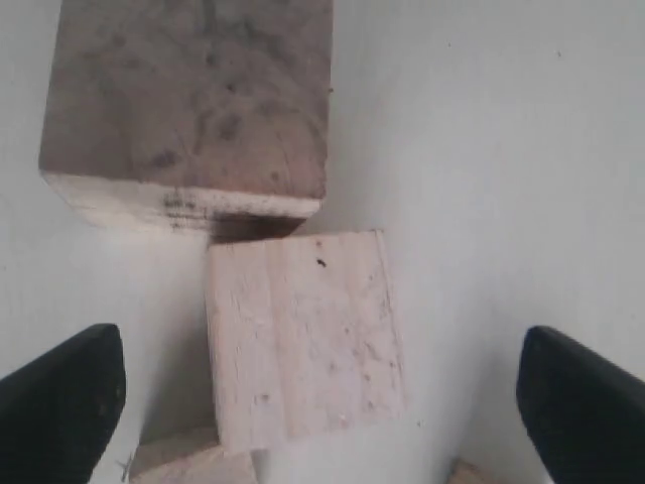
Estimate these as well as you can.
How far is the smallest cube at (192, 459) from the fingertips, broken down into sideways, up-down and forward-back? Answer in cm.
To get to the smallest cube at (192, 459): 4.4 centimetres to the left, 5.7 centimetres down and 2.8 centimetres forward.
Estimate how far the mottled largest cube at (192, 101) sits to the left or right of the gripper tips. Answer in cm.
That's 3.7 centimetres to the left.
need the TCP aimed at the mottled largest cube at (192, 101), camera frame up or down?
Looks like up.
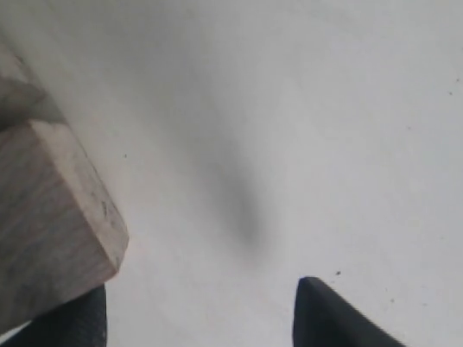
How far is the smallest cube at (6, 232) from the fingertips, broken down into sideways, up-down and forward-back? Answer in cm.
To get to the smallest cube at (6, 232): 4.4 centimetres to the left, 3.2 centimetres up and 1.6 centimetres back.
